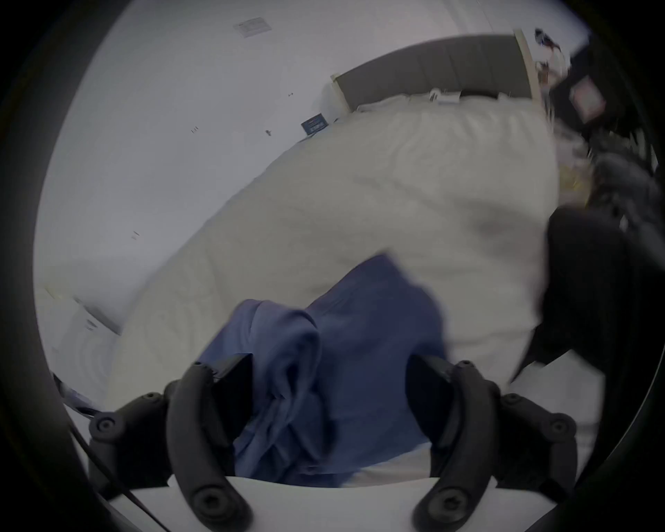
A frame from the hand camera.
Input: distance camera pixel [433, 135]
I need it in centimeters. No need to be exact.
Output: 39 centimeters.
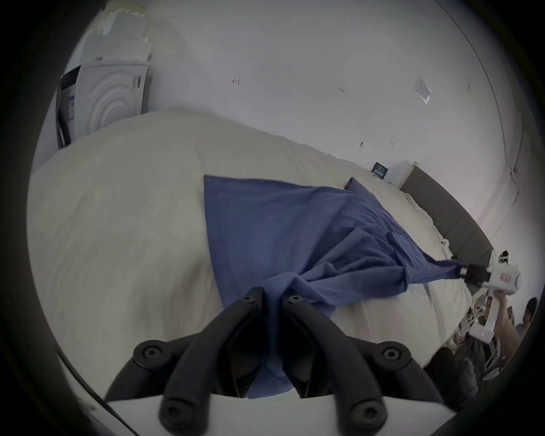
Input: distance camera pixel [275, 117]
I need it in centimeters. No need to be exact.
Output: 91 centimeters.
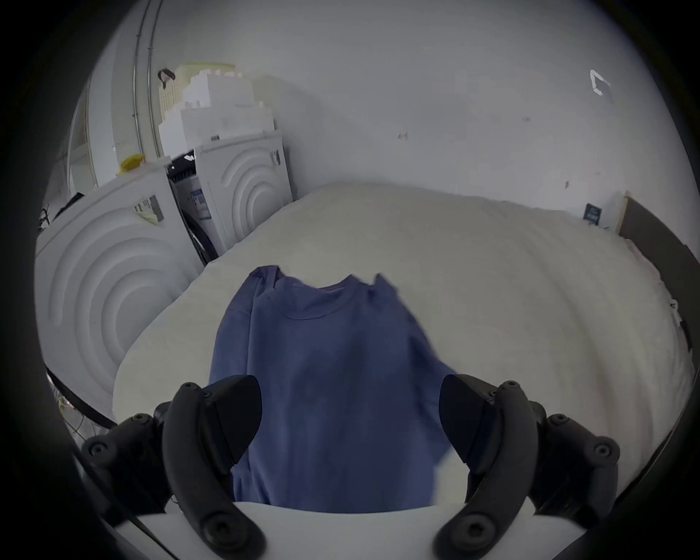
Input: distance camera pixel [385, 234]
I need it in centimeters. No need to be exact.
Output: 50 centimeters.
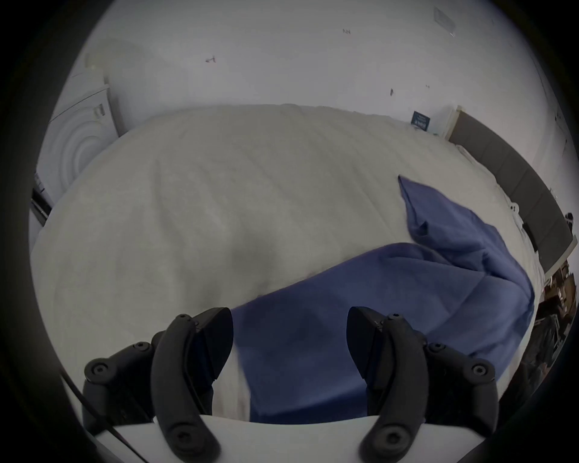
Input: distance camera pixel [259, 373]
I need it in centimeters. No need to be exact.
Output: 10 centimeters.
